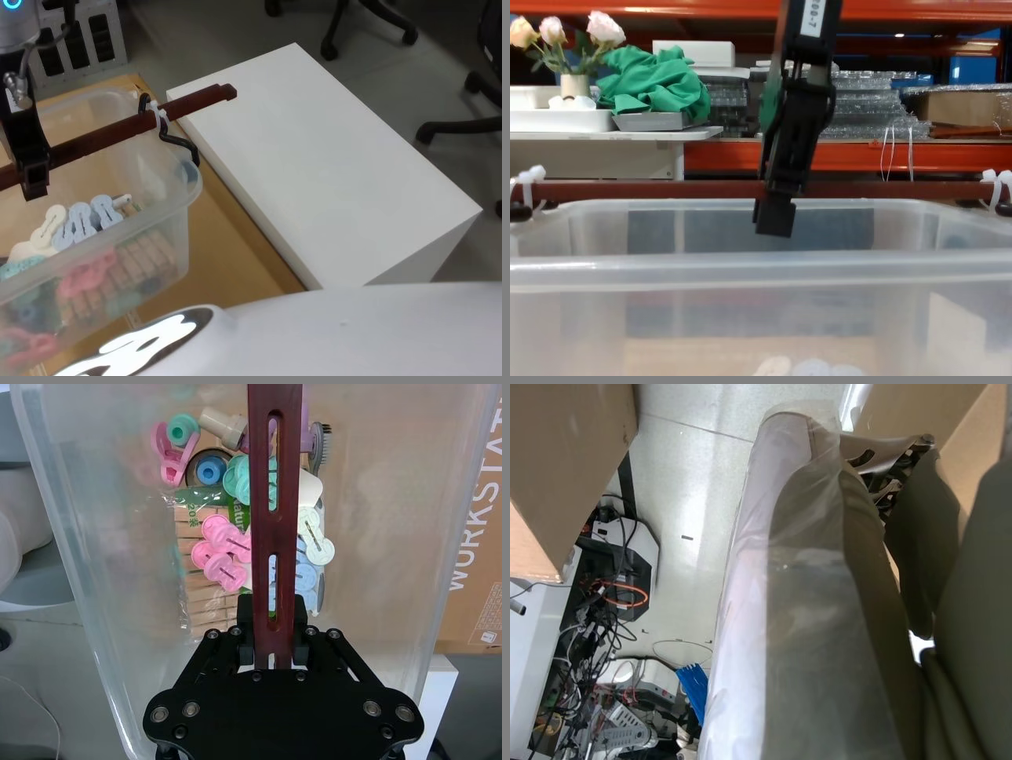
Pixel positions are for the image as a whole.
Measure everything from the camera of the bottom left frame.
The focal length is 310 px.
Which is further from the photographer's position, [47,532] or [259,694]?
[47,532]

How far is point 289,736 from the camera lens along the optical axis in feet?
0.33

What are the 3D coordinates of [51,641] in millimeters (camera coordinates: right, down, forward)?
(-750, 262, 1156)

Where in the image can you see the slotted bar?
[275,501]

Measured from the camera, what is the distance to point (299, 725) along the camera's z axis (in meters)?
0.10

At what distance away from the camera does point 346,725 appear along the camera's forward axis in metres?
0.10

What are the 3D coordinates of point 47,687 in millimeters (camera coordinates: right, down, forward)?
(-823, 471, 1243)

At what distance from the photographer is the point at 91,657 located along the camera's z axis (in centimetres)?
118.3

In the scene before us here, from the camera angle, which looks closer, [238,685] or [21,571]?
[238,685]

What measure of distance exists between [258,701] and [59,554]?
0.42 metres

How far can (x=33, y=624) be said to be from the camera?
1130mm

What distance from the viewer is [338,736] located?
3.98 inches

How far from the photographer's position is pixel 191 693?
0.12 meters

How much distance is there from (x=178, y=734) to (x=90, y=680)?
4.381 ft

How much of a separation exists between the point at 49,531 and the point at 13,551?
137 millimetres

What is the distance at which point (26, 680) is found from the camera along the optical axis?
1232 mm

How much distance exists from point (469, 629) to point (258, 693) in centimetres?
54.3
